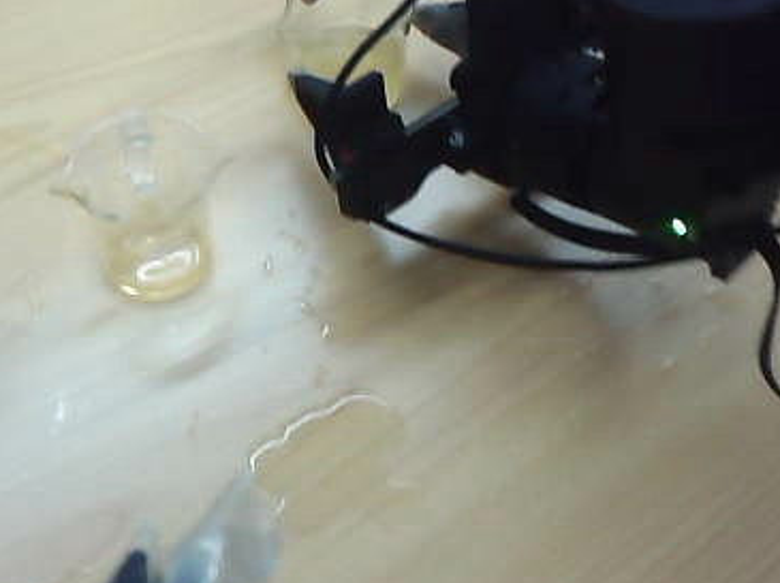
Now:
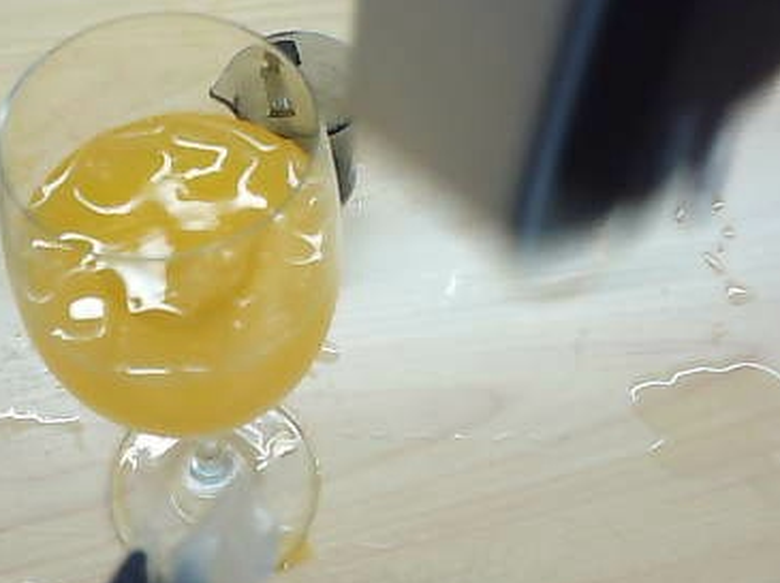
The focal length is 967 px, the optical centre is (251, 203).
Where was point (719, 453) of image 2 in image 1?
[338, 497]
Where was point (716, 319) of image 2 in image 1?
[316, 361]
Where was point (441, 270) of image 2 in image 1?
[47, 395]
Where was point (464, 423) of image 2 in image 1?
[90, 554]
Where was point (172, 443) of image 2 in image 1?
out of view
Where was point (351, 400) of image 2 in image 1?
out of view
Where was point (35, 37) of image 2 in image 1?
out of view
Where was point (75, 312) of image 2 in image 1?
out of view
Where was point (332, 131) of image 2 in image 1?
out of view
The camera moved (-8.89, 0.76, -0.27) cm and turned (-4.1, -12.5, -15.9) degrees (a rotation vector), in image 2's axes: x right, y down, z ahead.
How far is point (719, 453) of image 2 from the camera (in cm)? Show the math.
In image 1: (338, 497)
Lens distortion: small
With the camera's turn undone = (338, 497) rotated by (4.1, 12.5, 15.9) degrees = (474, 474)
Shift in x = 474 - 719 = -245 px
Pixels from centre = 474 - 251 = 223 px
Depth = (focal length * move right - pixels from centre * move ahead) / shift = (967 * (-8.89) - 223 * (-0.27)) / (-245) = (-8596.63 - (-60.21)) / (-245) = -8536.42 / (-245) = 34.8 cm
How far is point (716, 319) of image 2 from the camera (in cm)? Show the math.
In image 1: (316, 361)
Lens distortion: small
With the camera's turn undone = (316, 361) rotated by (4.1, 12.5, 15.9) degrees = (492, 337)
Shift in x = 492 - 716 = -224 px
Pixels from centre = 492 - 251 = 241 px
Depth = (focal length * move right - pixels from centre * move ahead) / shift = (967 * (-8.89) - 241 * (-0.27)) / (-224) = (-8596.63 - (-65.07)) / (-224) = -8531.56 / (-224) = 38.1 cm
